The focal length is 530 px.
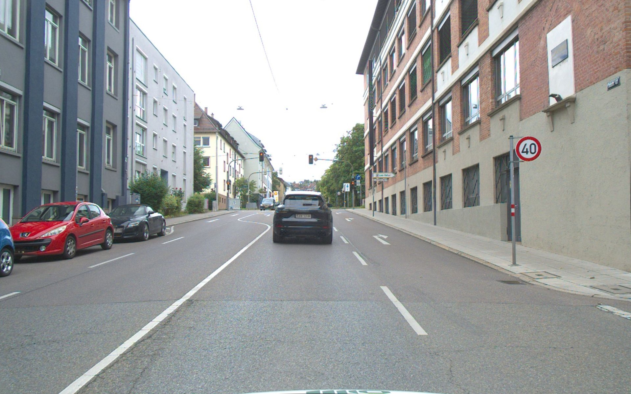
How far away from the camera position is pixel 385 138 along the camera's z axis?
149 ft

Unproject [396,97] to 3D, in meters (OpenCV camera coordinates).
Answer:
(5.69, -6.91, 39.85)

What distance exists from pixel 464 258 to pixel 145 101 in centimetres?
3428

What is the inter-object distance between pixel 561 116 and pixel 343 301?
9.15 metres

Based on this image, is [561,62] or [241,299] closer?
[241,299]

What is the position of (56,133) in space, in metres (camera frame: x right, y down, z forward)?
(-10.85, -2.38, 21.79)

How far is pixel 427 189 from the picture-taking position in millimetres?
30464

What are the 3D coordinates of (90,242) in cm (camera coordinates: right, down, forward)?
(-663, 133, 1529)

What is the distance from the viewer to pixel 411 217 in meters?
34.5

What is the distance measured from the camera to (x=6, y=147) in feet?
60.4

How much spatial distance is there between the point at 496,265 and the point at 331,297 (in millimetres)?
6237

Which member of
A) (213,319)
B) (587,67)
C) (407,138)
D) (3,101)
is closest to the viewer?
(213,319)

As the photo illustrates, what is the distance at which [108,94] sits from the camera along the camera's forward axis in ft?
90.2

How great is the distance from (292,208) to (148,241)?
21.9 feet

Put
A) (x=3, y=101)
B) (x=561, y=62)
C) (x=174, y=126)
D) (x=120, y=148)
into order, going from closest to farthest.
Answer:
(x=561, y=62) < (x=3, y=101) < (x=120, y=148) < (x=174, y=126)

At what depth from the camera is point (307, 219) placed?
16596 mm

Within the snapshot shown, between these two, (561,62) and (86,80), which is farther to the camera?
(86,80)

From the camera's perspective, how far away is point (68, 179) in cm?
2244

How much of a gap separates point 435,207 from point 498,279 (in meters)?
17.0

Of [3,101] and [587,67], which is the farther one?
[3,101]

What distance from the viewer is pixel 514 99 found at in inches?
665

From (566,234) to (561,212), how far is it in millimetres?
609

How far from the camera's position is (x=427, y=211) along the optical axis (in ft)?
99.1
